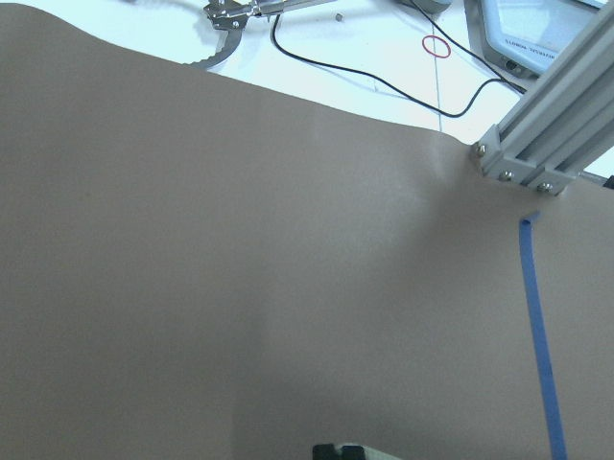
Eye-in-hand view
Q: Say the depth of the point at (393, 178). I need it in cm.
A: About 30.6 cm.
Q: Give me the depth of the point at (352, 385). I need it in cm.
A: About 22.8 cm.
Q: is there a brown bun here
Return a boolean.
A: False
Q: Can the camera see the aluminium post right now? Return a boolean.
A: True
